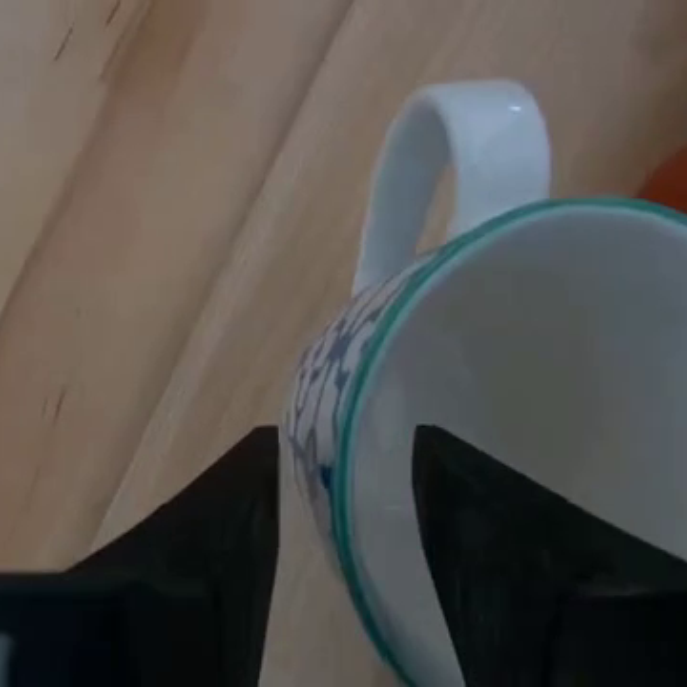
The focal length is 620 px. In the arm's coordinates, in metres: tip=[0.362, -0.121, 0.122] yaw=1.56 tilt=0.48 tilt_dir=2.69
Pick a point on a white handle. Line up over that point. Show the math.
White handle: pixel (470, 123)
Going straight down, the gripper lands at: (252, 427)
Error right in the image: about 0.016 m
Error up in the image: about 0.057 m
Image right, in the arm's axes = (cos(yaw), sin(yaw)) = (cos(1.56), sin(1.56)) = (0.011, 1.000)
Image up, in the arm's axes = (-sin(yaw), cos(yaw)) = (-1.000, 0.011)
Move = error right * image right + error up * image up = 0.016 * (0.011, 1.000) + 0.057 * (-1.000, 0.011) = (-0.057, 0.017) m
New position = tip + move = (0.362, -0.121) + (-0.057, 0.017) = (0.305, -0.104) m
Distance to move = sqrt((-0.057)^2 + 0.017^2) = 0.059 m
Lined up before the move (within 0.02 m)? 0.059 >= 0.02, so no
